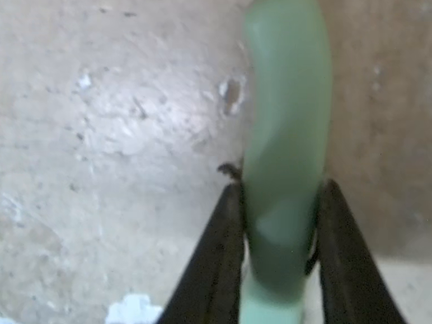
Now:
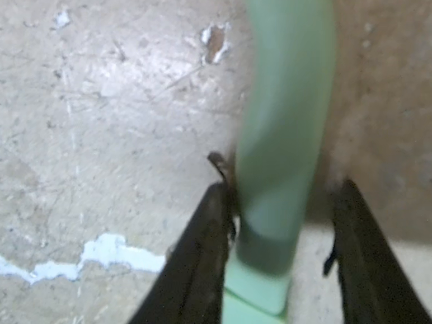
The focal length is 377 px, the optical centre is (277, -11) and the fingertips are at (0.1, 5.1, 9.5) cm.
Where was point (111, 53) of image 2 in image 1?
[132, 112]
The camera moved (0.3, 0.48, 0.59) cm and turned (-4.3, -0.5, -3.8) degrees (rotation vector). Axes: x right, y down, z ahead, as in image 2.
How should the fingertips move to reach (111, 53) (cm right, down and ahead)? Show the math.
In image 1: (132, 112)
Lens distortion: small
With the camera's turn undone = (132, 112) rotated by (4.3, 0.5, 3.8) degrees = (132, 72)
Parallax in x = 132 − 111 = 21 px
Pixels from centre = 132 − 277 = -145 px
Depth = (focal length × move right − pixels from centre × move ahead) / parallax = (377 × 0.3 − (-145) × 0.59) / 21 = (113.1 − (-85.55)) / 21 = 198.65 / 21 = 9.5 cm
Right of the camera = (x − centre x) × depth / focal length = (111 − 277) × 9.5 / 377 = -4.2 cm
Down from the camera = (y − centre y) × depth / focal length = (53 − (-11)) × 9.5 / 377 = 1.6 cm
From the fingertips = (right, down, depth) − fingertips = (-4.2, 1.6, 9.5) − (0.1, 5.1, 9.5) = (-4.3, -3.5, 0.0) cm
If I closed now, would that point be between the fingertips? no
